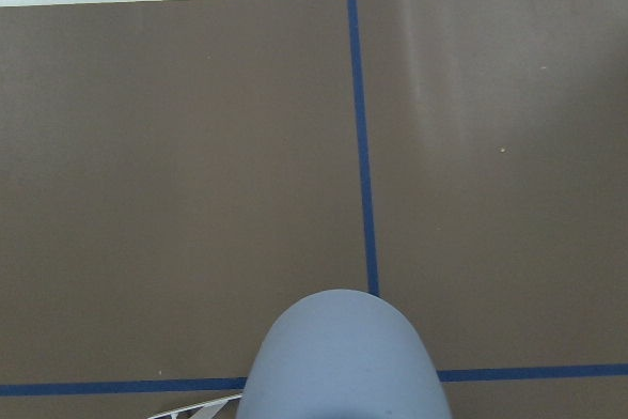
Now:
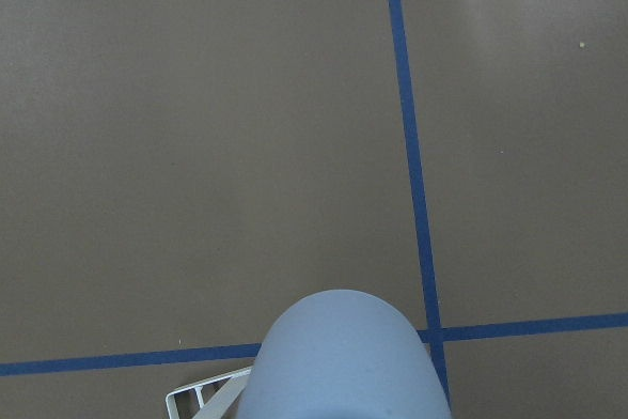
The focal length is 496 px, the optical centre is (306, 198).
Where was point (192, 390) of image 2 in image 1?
[168, 417]
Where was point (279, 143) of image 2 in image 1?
[259, 208]
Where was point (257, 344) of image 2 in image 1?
[228, 378]
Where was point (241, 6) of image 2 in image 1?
[237, 95]
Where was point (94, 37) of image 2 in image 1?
[110, 107]
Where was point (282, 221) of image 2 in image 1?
[257, 273]
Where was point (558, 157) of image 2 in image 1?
[481, 236]
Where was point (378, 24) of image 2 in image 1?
[346, 119]
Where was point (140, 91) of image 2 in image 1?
[145, 155]
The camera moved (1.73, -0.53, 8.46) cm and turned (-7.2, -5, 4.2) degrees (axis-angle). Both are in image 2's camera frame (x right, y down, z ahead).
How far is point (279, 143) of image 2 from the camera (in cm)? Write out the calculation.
Match in image 1: (259, 208)
Lens distortion: small
With the camera's turn undone = (259, 208) rotated by (7.2, 5, -4.2) degrees = (301, 147)
Parallax in x = 301 − 279 = 22 px
Pixels from centre = 301 − 306 = -5 px
Depth = (focal length × move right − pixels from centre × move ahead) ÷ parallax = (496 × 1.73 − (-5) × 8.46) ÷ 22 = (858.08 − (-42.3)) ÷ 22 = 900.38 ÷ 22 = 40.9 cm
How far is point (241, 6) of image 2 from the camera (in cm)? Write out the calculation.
Match in image 1: (237, 95)
Lens distortion: small
With the camera's turn undone = (237, 95) rotated by (7.2, 5, -4.2) degrees = (269, 33)
Parallax in x = 269 − 241 = 28 px
Pixels from centre = 269 − 306 = -37 px
Depth = (focal length × move right − pixels from centre × move ahead) ÷ parallax = (496 × 1.73 − (-37) × 8.46) ÷ 28 = (858.08 − (-313.02)) ÷ 28 = 1171.1 ÷ 28 = 41.8 cm
